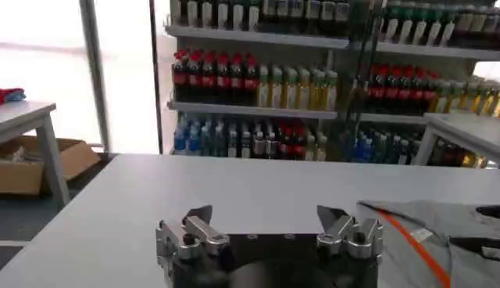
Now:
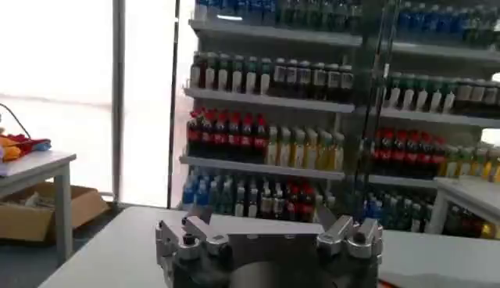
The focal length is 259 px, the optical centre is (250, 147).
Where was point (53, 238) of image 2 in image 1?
[48, 190]
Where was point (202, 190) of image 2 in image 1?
[194, 136]
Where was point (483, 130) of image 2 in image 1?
[477, 63]
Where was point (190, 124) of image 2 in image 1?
[175, 67]
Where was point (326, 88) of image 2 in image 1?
[320, 21]
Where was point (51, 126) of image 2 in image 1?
[21, 75]
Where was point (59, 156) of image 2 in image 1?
[36, 106]
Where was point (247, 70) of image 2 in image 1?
[233, 2]
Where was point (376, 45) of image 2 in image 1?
out of view
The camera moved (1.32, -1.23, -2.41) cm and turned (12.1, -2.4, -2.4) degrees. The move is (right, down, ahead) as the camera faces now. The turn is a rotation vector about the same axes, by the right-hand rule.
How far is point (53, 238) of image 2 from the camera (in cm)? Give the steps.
Match in image 1: (48, 190)
Lens distortion: small
Without the rotation = (48, 190) rotated by (-12.1, 2.4, 2.4) degrees = (52, 238)
Shift in x = 52 − 53 = -1 px, too small to triangulate
Depth by eye ≈ 169.9 cm
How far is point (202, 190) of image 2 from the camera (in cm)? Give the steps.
Match in image 1: (194, 136)
Lens distortion: small
Without the rotation = (194, 136) rotated by (-12.1, 2.4, 2.4) degrees = (204, 189)
Shift in x = 204 − 202 = 2 px, too small to triangulate
Depth by eye ≈ 141.5 cm
